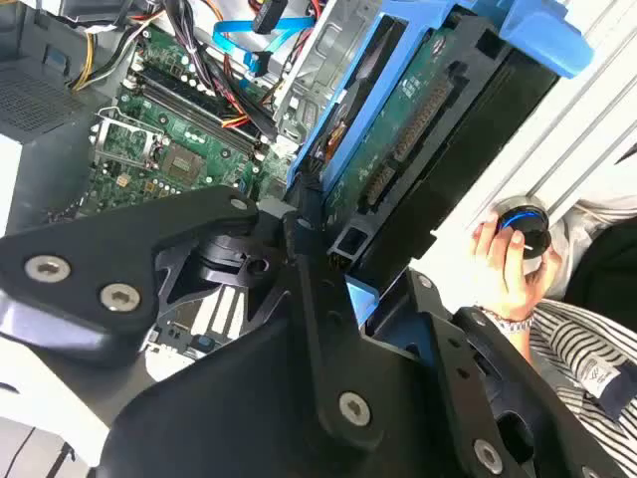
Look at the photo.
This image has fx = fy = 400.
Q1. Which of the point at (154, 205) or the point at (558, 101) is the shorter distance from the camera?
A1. The point at (154, 205)

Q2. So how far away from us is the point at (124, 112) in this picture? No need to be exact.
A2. 42 cm

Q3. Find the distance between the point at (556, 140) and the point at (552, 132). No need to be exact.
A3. 1 cm

